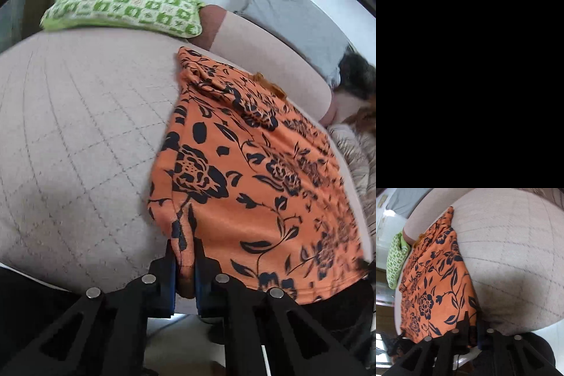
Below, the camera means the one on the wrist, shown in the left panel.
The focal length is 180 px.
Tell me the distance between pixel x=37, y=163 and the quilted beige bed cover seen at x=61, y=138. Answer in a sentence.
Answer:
That's roughly 3.3 cm.
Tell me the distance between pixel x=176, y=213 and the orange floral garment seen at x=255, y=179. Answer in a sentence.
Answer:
That's roughly 11.2 cm.
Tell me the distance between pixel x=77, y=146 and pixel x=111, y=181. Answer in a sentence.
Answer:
That's roughly 5.0 cm.
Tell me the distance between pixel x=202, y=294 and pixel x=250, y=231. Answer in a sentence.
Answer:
That's roughly 9.0 cm.
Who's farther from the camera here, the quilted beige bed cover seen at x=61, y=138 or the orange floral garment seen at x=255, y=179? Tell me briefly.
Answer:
Looks like the orange floral garment.
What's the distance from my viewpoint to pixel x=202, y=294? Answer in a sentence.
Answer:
The camera is 6.8 cm from pixel x=202, y=294.
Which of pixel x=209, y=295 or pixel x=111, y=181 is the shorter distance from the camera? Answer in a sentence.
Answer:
The closer one is pixel x=209, y=295.
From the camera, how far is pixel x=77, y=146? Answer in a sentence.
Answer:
I'd estimate 13.2 cm.
